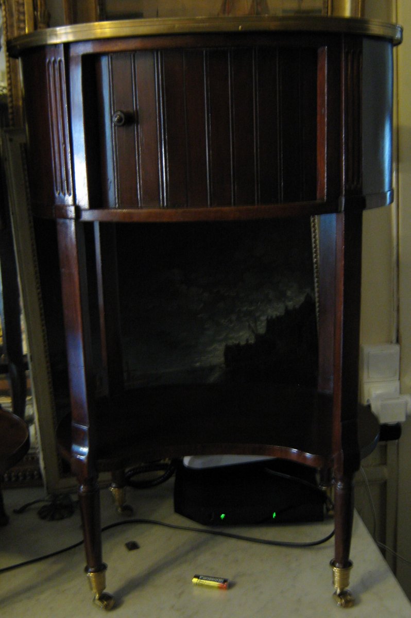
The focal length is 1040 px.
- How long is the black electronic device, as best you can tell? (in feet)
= 0.7
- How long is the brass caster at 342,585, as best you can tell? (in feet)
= 0.2
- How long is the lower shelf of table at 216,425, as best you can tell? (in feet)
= 1.4
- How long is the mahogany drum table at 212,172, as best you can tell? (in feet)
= 2.3
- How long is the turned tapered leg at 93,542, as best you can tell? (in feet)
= 0.5
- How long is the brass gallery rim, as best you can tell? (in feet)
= 1.5
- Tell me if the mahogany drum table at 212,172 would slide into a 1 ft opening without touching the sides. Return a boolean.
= False
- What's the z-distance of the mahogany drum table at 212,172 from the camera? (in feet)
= 4.0
